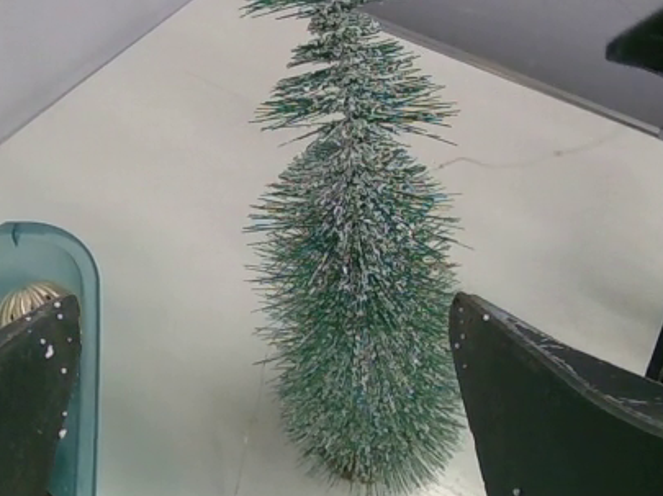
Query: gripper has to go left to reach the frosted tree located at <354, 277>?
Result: No
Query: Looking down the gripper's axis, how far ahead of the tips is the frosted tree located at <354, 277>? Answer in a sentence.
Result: In the pointing direction, the distance still to close between the jaws and the frosted tree located at <354, 277> is 9.8 cm.
